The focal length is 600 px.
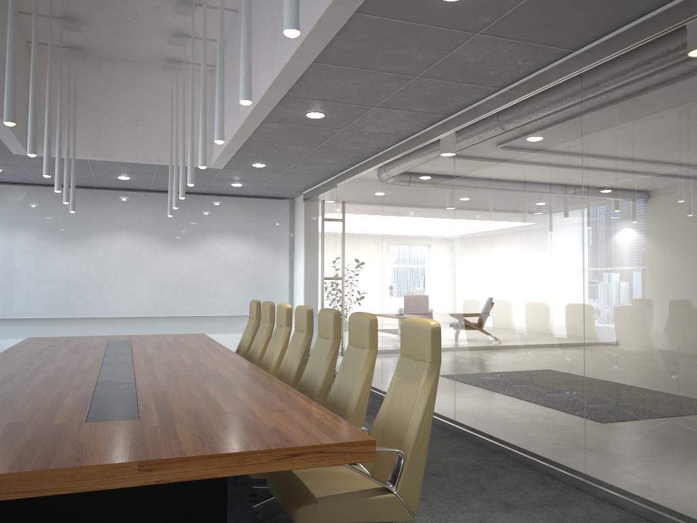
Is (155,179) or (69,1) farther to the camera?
(155,179)

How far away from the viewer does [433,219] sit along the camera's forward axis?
7154 mm

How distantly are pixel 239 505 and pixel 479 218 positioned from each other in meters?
3.59

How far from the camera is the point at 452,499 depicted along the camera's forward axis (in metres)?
4.55

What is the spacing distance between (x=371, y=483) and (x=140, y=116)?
7418 millimetres

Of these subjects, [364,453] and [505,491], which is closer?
[364,453]

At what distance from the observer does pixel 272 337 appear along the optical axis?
693 cm

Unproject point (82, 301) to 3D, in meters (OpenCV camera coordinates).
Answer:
(-5.11, 0.76, 11.57)

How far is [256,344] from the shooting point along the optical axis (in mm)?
7576

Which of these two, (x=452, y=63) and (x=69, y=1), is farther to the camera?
(x=69, y=1)

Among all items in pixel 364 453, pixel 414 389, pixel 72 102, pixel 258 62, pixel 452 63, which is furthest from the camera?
pixel 72 102

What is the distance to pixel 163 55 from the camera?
892cm

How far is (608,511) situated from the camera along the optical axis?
4327mm

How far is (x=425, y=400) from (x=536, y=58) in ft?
10.2

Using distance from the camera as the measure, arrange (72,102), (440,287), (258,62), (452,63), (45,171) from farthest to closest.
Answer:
(72,102) → (440,287) → (258,62) → (45,171) → (452,63)

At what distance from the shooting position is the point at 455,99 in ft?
20.2

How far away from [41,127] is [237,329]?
5.68 meters

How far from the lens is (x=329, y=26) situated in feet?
14.4

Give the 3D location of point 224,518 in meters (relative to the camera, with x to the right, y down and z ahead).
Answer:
(-0.56, 1.16, 2.74)

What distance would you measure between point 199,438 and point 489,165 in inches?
169

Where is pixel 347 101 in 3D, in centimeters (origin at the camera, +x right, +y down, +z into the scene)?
(-1, -165, 623)

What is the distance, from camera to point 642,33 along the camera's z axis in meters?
4.26

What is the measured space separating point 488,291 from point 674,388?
2.26 metres
